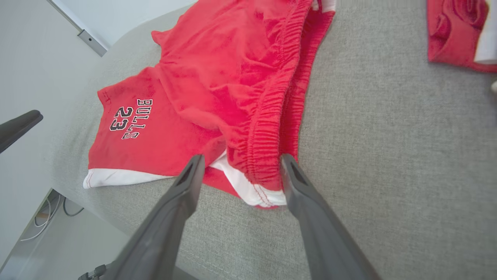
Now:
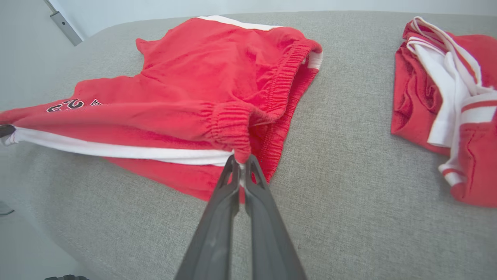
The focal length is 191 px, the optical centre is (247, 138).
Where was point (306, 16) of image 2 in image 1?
out of view
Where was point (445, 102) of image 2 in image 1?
[491, 8]
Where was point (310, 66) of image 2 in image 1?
[324, 10]
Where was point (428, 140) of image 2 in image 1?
[475, 59]
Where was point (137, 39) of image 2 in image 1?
[152, 32]
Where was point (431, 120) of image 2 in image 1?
[476, 36]
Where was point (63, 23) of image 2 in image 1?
[90, 39]
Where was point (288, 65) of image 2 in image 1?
[297, 12]
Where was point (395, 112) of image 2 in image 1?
[431, 37]
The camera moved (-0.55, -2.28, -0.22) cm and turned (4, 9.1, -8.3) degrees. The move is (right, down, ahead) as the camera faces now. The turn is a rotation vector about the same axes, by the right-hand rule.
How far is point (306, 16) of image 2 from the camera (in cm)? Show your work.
In image 1: out of view, so can't triangulate
Estimated depth ≈ 30.9 cm
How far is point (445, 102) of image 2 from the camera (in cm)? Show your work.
In image 1: (491, 8)
Lens distortion: too large to triangulate
Estimated depth ≈ 13.1 cm
